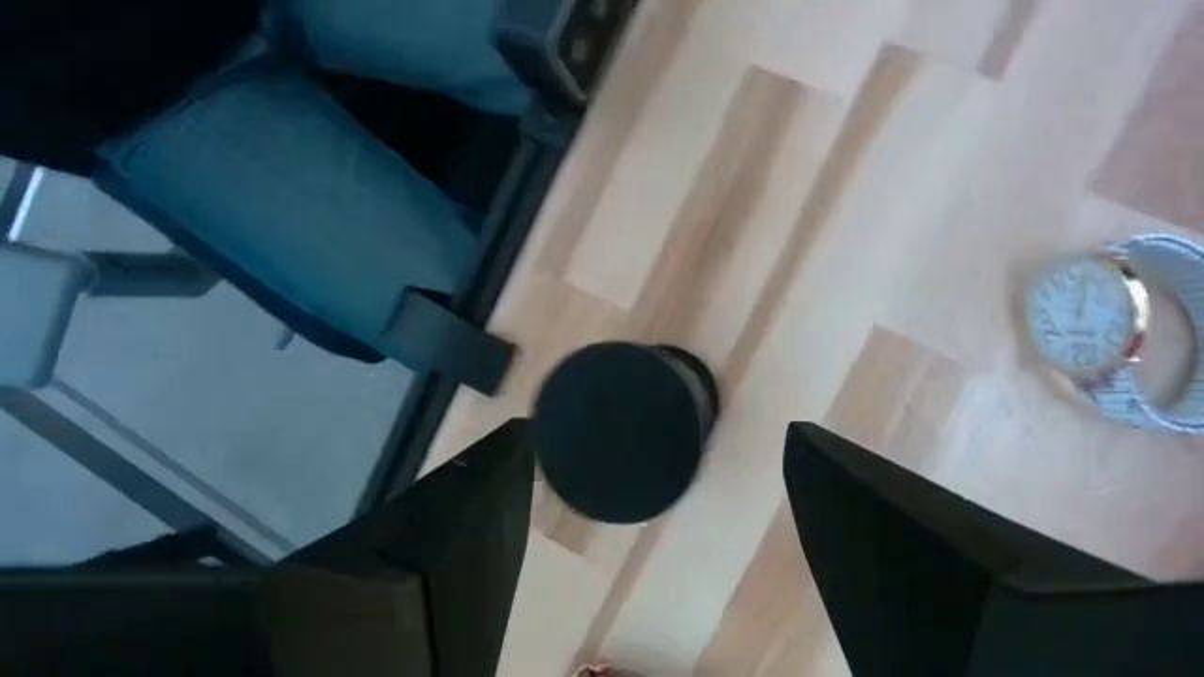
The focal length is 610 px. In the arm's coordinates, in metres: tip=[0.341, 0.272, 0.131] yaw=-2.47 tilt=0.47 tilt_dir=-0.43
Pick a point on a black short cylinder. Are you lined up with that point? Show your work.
Black short cylinder: at (621, 431)
Spot straight below the gripper: (684, 430)
Gap right in the picture ~ -0.016 m
Gap up in the picture ~ 0.000 m
Picture right, in the arm's axes = (cos(yaw), sin(yaw)) = (cos(-2.47), sin(-2.47)) = (-0.783, -0.622)
Picture up, in the arm's axes = (-sin(yaw), cos(yaw)) = (0.622, -0.783)
Move = gap right * picture right + gap up * picture up = -0.016 * (-0.783, -0.622) + 0.000 * (0.622, -0.783) = (0.013, 0.010) m
New position = tip + move = (0.341, 0.272) + (0.013, 0.010) = (0.354, 0.282) m
Distance to move = sqrt(0.013**2 + 0.010**2) = 0.016 m
Lined up (within 0.02 m)? 0.016 < 0.02, so yes
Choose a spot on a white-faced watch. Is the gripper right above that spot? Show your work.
White-faced watch: at (1095, 314)
Spot straight below the gripper: (684, 430)
Gap right in the picture ~ 0.122 m
Gap up in the picture ~ 0.033 m
Picture right, in the arm's axes = (cos(yaw), sin(yaw)) = (cos(-2.47), sin(-2.47)) = (-0.783, -0.622)
Picture up, in the arm's axes = (-sin(yaw), cos(yaw)) = (0.622, -0.783)
Move = gap right * picture right + gap up * picture up = 0.122 * (-0.783, -0.622) + 0.033 * (0.622, -0.783) = (-0.075, -0.102) m
New position = tip + move = (0.341, 0.272) + (-0.075, -0.102) = (0.266, 0.170) m
Distance to move = sqrt((-0.075)**2 + (-0.102)**2) = 0.127 m
Lined up (within 0.02 m)? 0.127 >= 0.02, so no
